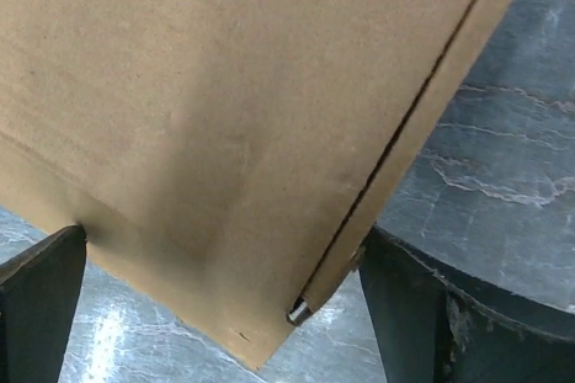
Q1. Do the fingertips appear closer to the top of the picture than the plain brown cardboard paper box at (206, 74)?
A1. No.

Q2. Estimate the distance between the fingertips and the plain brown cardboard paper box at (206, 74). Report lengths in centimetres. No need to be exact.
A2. Roughly 5 cm.

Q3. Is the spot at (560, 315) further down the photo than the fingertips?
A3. Yes.

